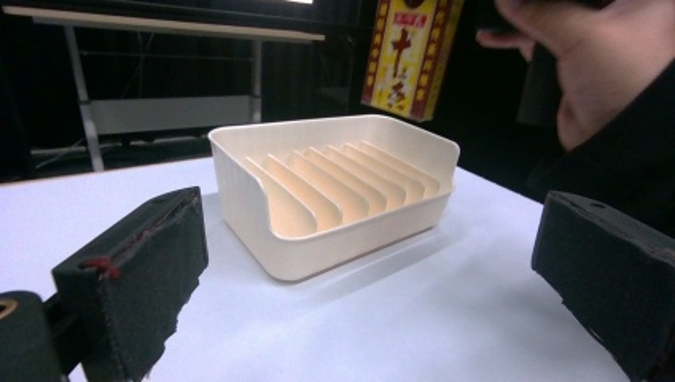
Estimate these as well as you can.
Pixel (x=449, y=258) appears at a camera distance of 0.34 metres.
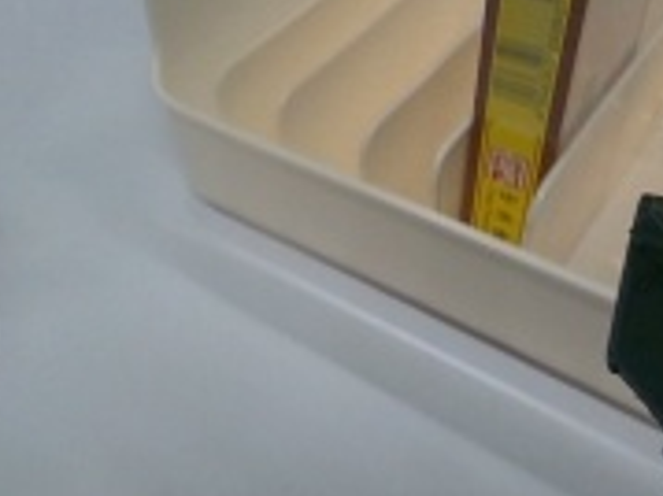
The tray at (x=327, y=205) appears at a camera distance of 0.24 metres.
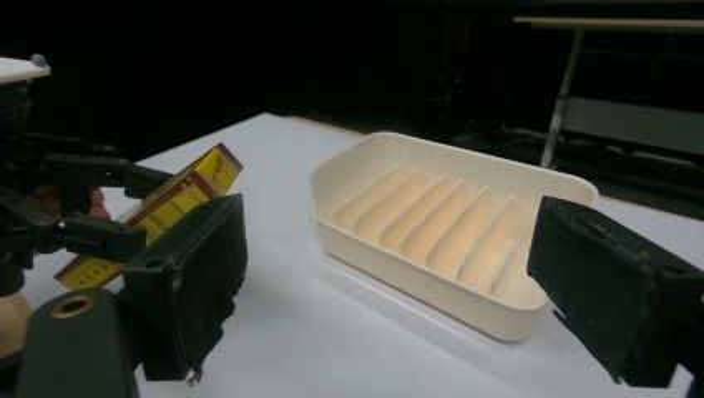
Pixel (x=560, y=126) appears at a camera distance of 1.62 metres.
